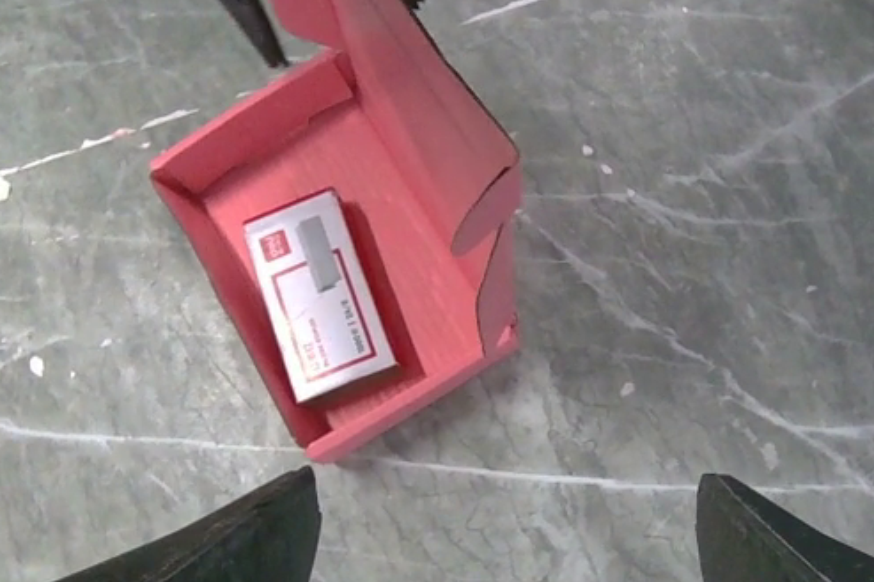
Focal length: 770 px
To fit around the small carton at pixel (x=316, y=293), the fingers should spread 3.6 cm.
The distance from the camera to the small carton at pixel (x=316, y=293) is 27.3 cm.
